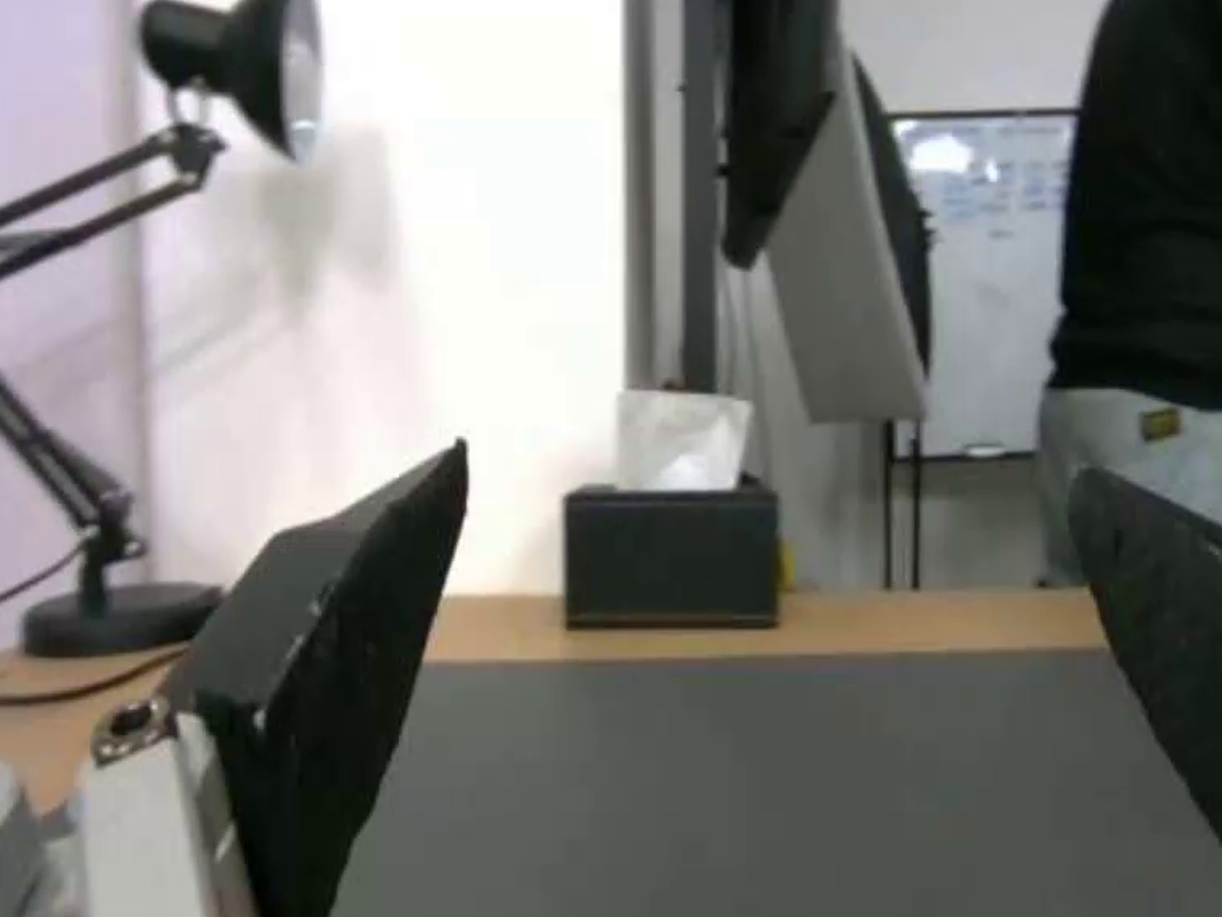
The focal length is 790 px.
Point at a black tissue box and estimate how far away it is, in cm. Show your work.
Location: (652, 560)
Edges: (565, 556), (779, 556)
Size in pixels = 779 - 565 = 214 px
True size ≈ 19.5 cm
Depth = focal length · true size / size in pixels = 790 · 19.5 / 214 = 72.0 cm
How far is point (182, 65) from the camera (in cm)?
68.3
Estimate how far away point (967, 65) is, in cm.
284.6
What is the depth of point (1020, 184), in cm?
272.3
